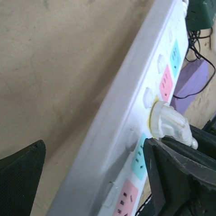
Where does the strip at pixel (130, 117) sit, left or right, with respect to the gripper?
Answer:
right
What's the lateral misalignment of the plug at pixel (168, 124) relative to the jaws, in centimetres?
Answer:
6.3 centimetres right
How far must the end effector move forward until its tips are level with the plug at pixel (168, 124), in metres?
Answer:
around 0.026 metres
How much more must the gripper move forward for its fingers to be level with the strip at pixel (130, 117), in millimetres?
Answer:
around 11 millimetres
